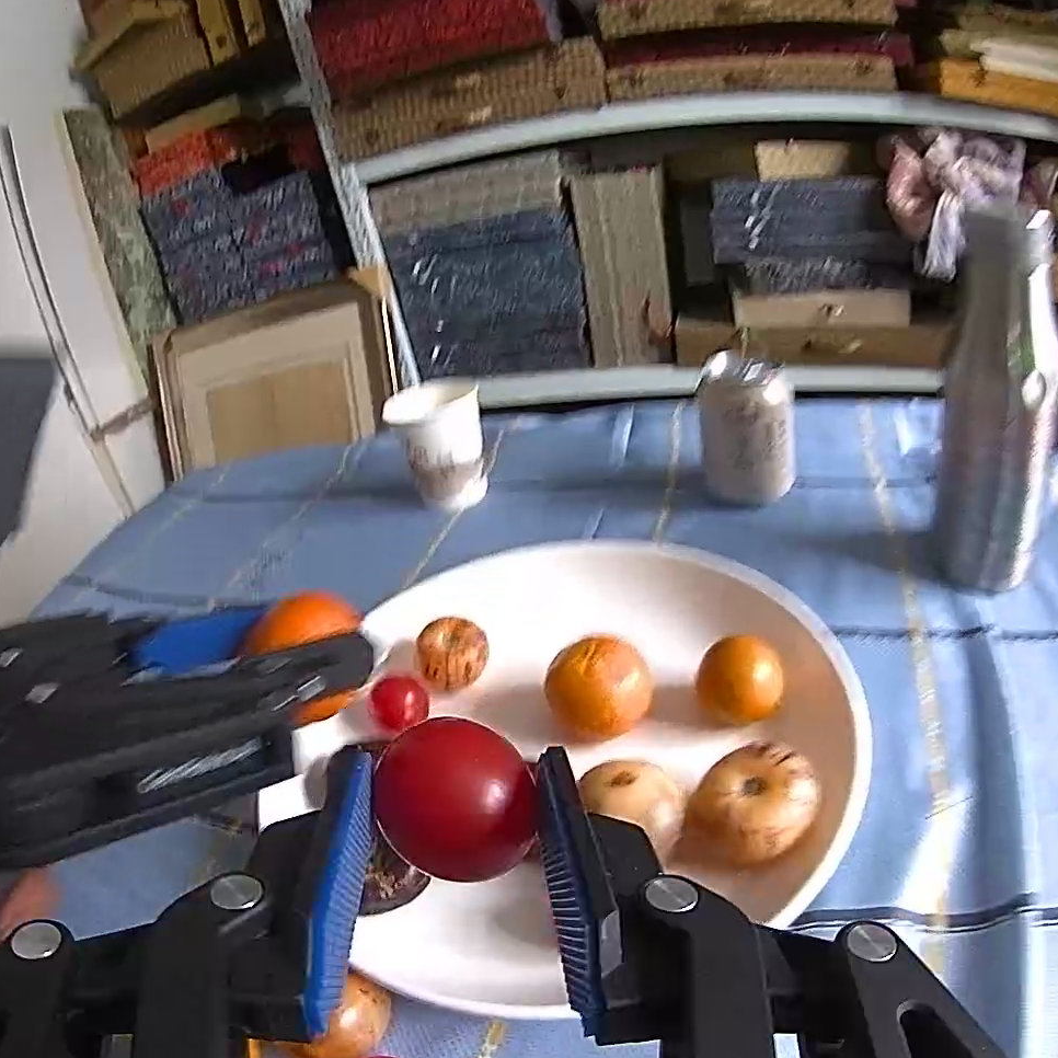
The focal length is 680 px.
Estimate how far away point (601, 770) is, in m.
0.237
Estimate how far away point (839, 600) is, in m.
0.332
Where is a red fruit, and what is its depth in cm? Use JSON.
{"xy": [452, 797], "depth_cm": 11.3}
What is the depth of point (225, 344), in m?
1.415
